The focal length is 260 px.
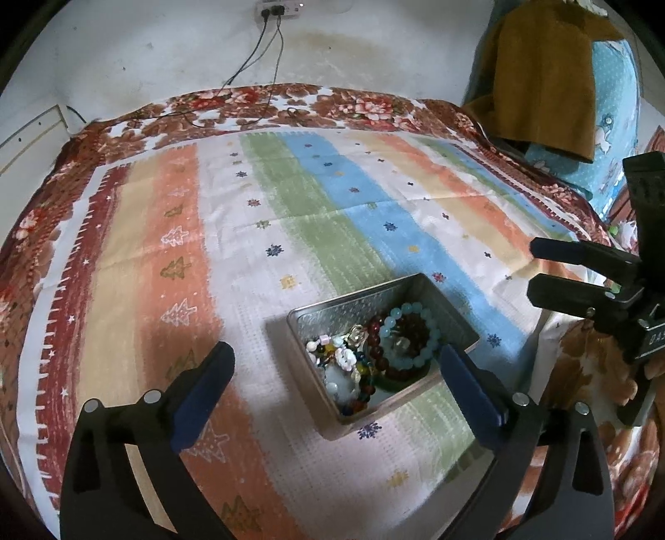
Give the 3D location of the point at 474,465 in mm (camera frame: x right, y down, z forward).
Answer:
(134, 186, 168)

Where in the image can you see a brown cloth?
(540, 75)

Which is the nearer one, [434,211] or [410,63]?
[434,211]

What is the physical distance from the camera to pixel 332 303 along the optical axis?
203mm

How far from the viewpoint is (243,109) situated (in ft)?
2.385

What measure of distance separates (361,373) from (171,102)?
1112 millimetres

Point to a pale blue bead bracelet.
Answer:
(410, 341)

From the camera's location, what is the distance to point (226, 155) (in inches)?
19.70

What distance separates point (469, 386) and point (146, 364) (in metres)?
0.260

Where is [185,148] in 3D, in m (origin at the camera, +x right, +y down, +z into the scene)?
(-0.385, -0.319, 0.508)

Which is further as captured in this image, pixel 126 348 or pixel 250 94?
pixel 250 94

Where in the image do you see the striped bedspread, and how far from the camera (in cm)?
[291,208], 39.7 cm

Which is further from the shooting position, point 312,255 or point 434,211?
point 434,211

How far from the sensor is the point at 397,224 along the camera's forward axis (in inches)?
16.22

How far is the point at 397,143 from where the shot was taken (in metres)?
0.729

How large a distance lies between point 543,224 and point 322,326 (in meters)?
0.742

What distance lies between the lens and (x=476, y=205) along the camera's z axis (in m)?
0.531

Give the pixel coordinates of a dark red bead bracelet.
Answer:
(376, 345)

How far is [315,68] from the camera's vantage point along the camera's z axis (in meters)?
0.843

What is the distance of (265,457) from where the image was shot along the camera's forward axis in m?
0.158

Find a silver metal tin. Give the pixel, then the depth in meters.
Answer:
(333, 312), 0.213 meters

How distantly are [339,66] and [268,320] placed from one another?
1.163 m
